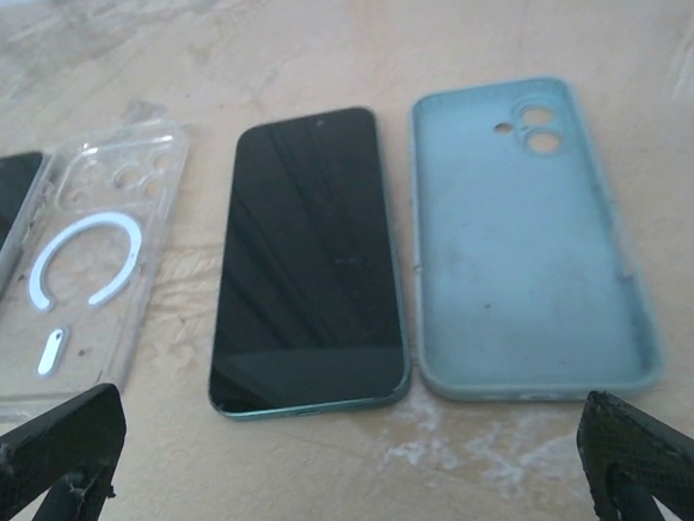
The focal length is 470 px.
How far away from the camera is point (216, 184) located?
234mm

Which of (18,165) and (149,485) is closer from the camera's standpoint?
(149,485)

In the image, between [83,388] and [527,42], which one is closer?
[83,388]

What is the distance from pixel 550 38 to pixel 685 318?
0.172 m

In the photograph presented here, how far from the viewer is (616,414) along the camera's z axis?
0.082 metres

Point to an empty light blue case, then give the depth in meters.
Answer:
(523,239), 0.184 meters

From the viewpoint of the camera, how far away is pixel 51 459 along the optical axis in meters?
0.077

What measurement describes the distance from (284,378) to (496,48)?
21.2cm

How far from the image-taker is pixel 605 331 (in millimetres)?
157

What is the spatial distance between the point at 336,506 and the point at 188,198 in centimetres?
15.7

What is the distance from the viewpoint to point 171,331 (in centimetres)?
18.9

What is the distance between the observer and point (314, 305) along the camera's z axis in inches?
6.90

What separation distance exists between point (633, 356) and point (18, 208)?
28.2 centimetres

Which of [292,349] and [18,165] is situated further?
[18,165]

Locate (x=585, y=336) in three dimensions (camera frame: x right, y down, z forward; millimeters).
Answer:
(80, 26, 158)

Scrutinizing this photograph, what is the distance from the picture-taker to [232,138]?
0.831 feet

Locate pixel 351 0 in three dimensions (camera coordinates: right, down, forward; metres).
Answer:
(0.003, -0.177, 0.317)

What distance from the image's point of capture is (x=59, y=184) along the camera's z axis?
257 millimetres
